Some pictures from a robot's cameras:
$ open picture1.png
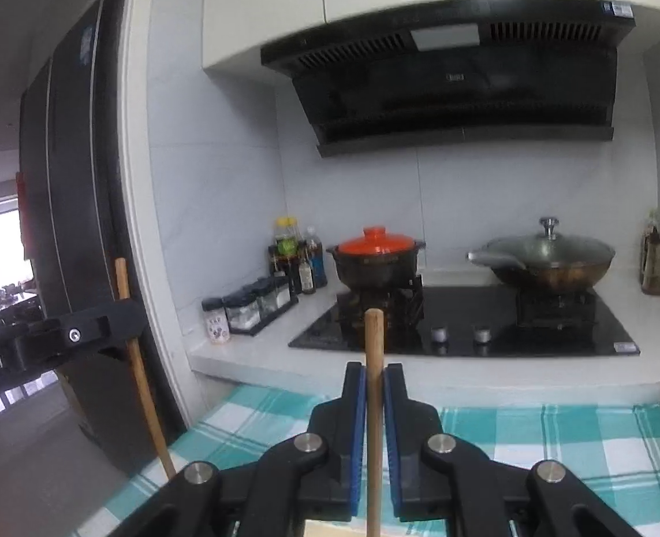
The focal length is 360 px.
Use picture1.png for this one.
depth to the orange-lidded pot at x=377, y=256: 81 cm
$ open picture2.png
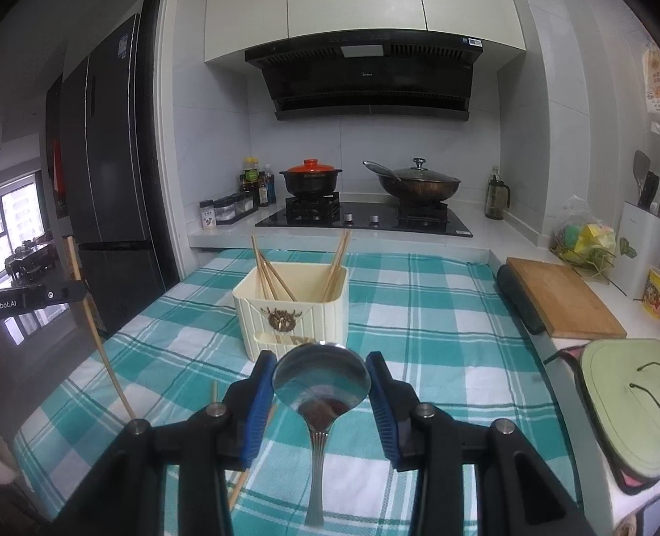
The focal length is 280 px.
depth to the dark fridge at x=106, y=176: 88 cm
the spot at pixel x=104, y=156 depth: 83 cm
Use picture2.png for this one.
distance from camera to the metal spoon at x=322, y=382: 10 cm
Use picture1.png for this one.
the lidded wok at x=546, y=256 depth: 63 cm
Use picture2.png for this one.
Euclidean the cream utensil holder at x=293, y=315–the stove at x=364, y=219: 69 cm
